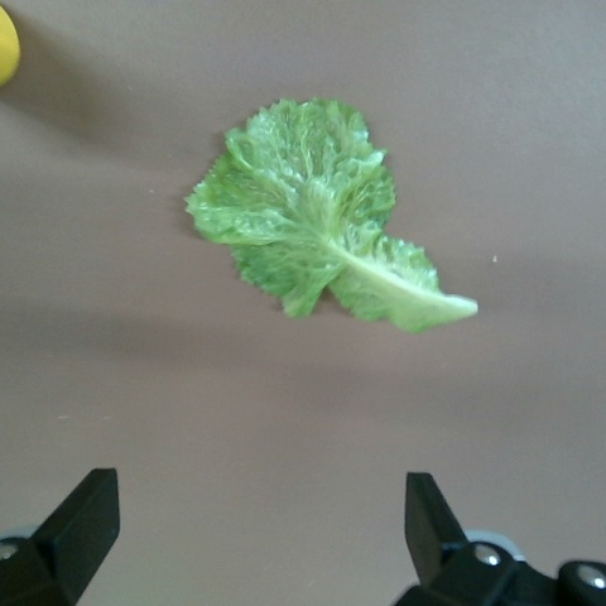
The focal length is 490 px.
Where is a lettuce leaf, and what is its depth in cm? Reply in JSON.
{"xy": [299, 198], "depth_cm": 27.8}
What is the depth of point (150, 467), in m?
0.37
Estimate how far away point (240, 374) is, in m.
0.34
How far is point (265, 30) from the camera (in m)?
0.26
